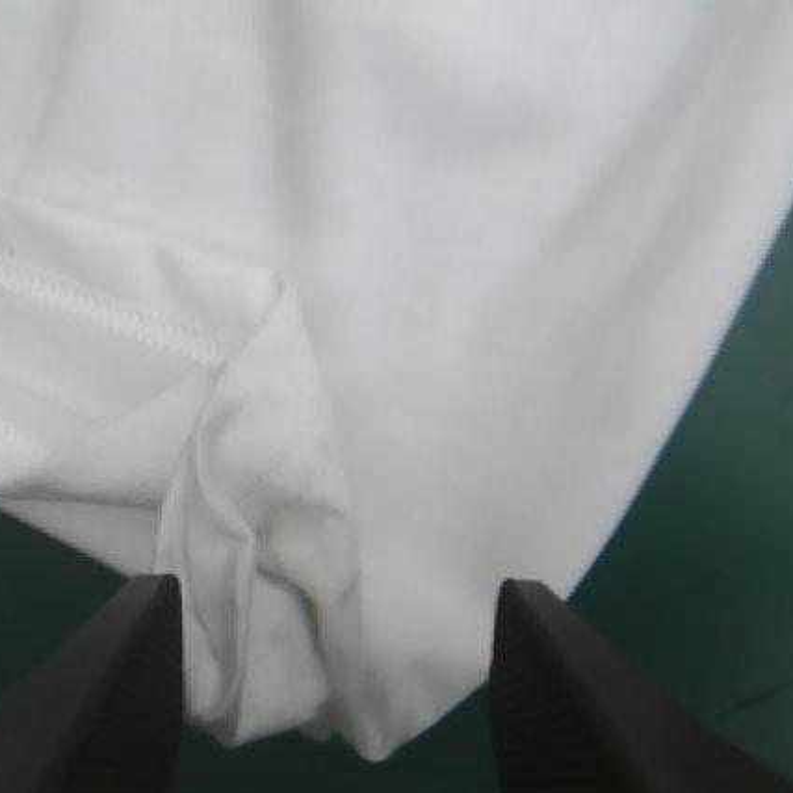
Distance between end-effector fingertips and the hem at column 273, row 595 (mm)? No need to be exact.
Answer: 39 millimetres
